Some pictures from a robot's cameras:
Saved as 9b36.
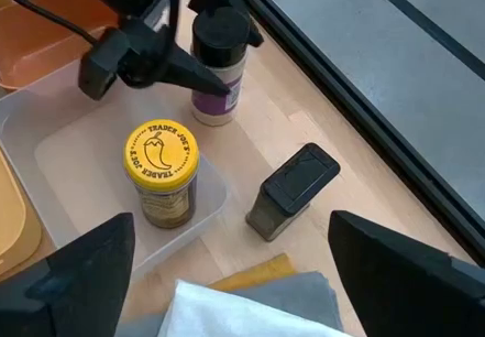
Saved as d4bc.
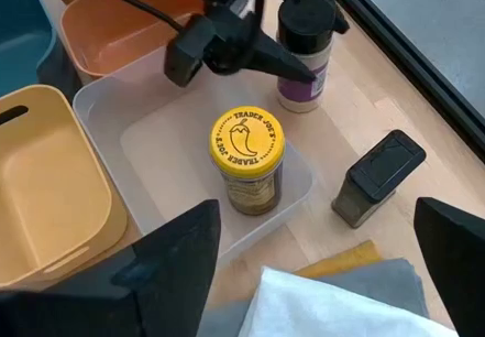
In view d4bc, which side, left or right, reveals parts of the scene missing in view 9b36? left
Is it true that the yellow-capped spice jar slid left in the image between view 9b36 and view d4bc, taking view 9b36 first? no
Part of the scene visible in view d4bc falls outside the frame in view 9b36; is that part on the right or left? left
